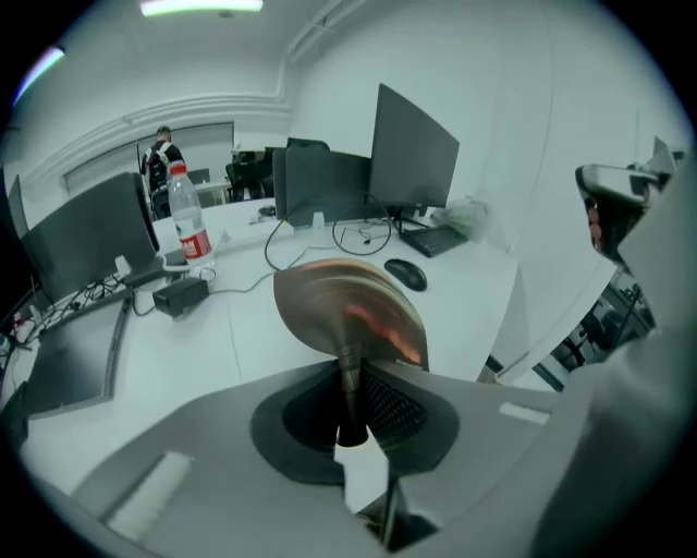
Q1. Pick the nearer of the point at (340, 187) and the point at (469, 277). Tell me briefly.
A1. It looks like the point at (469, 277) is nearer.

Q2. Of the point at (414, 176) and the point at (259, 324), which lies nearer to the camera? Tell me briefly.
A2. The point at (259, 324) is closer to the camera.

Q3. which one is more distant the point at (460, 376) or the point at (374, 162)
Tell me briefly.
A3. The point at (374, 162) is further.

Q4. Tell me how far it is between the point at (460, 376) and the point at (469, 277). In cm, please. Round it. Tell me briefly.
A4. Best guess: 33 centimetres.

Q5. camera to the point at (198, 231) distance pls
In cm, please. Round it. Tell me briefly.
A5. Looks like 26 centimetres.

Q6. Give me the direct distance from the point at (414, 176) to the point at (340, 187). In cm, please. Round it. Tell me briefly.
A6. 28 centimetres

